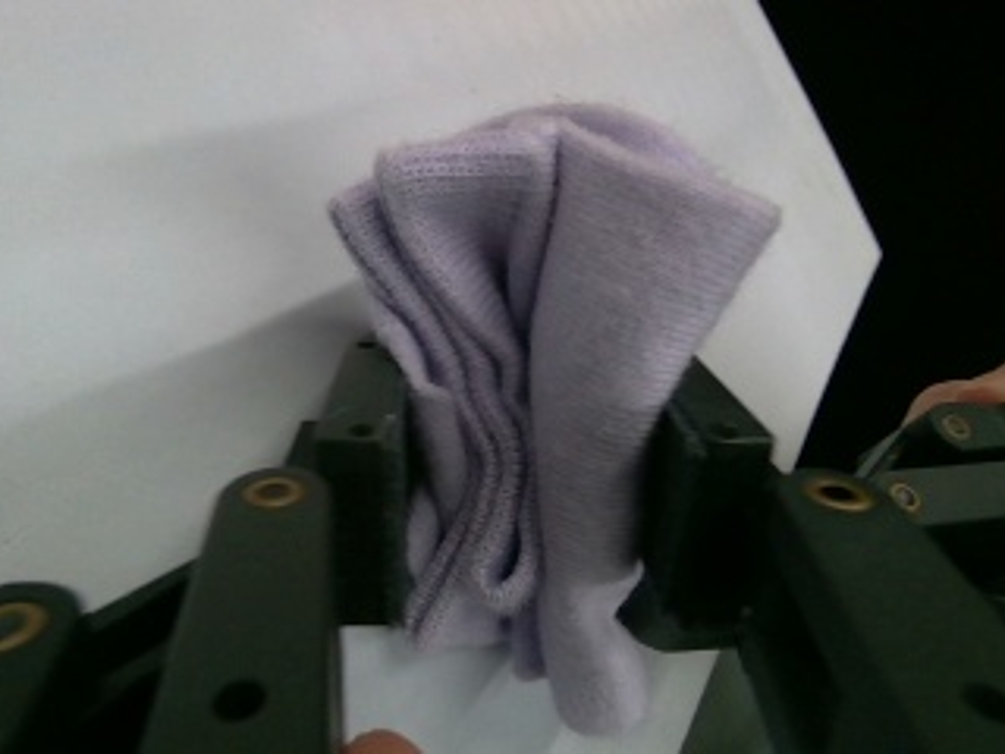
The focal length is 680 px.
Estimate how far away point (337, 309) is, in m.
0.12
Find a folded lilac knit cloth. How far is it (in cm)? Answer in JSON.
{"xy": [560, 391], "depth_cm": 8.3}
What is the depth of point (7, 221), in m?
0.09
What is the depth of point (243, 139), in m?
0.11
